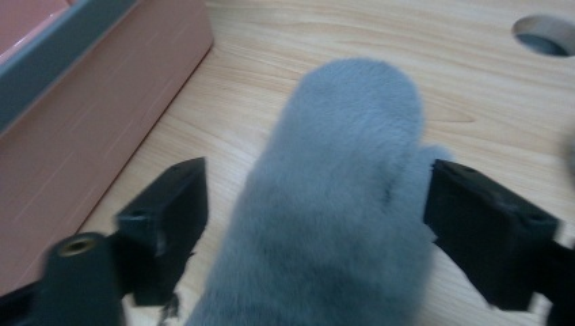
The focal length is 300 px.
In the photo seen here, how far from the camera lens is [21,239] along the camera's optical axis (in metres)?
0.136

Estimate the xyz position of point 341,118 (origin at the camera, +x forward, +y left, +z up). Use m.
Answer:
(0.167, -0.031, 0.025)

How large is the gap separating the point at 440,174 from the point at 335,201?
6.3 cm

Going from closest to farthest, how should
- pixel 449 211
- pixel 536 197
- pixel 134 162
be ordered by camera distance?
1. pixel 449 211
2. pixel 536 197
3. pixel 134 162

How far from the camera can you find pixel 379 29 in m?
0.242

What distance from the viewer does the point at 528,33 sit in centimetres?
22.8

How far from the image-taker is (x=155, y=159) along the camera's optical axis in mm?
190

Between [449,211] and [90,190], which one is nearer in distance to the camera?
[449,211]

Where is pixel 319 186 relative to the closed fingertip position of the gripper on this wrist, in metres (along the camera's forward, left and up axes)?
(0.036, -0.007, -0.006)

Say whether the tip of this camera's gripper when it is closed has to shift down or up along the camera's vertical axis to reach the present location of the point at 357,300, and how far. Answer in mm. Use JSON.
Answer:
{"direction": "down", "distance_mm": 47}

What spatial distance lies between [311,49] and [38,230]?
208mm

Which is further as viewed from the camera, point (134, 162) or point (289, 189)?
point (134, 162)

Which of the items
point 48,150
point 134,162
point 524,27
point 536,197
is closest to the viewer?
point 48,150

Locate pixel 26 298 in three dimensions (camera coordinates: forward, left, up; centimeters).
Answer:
(5.7, 5.1, -2.6)

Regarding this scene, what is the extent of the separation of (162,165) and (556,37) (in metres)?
0.302

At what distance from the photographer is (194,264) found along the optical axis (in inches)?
6.09

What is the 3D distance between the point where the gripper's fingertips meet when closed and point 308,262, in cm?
3.3

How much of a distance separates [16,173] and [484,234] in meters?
0.172

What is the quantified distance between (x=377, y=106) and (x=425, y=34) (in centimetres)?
11.2

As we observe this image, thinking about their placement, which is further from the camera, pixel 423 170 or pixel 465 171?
pixel 423 170

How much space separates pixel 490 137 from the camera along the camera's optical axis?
0.182 m

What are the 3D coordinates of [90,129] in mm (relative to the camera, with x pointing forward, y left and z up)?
(152, 102, 17)

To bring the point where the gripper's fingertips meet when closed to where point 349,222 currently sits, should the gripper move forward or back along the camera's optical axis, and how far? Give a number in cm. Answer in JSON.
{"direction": "forward", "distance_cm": 2.7}

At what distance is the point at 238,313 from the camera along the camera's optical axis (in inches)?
4.79

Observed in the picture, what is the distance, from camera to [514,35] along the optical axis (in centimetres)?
22.7

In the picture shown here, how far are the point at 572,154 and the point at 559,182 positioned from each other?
0.024 m

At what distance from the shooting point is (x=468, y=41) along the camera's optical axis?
0.746 ft
